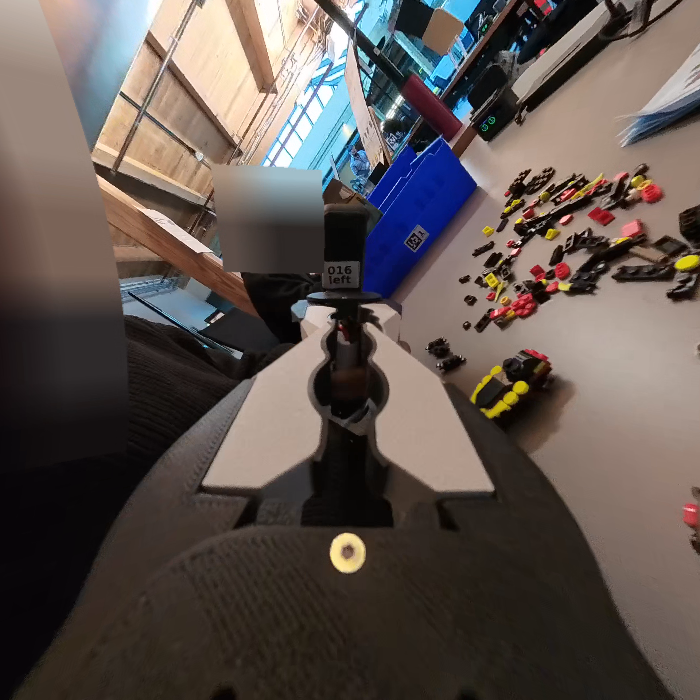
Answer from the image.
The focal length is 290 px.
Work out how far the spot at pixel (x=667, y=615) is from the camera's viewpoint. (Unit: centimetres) approximately 9.4 cm
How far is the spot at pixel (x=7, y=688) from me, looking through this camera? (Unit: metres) approximately 0.128 m
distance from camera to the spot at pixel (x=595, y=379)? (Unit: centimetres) approximately 15.5 cm
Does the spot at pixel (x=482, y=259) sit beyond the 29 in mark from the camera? no
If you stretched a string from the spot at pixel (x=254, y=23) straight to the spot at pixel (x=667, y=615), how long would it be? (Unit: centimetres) approximately 592.6 cm
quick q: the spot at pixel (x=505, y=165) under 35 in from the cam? yes
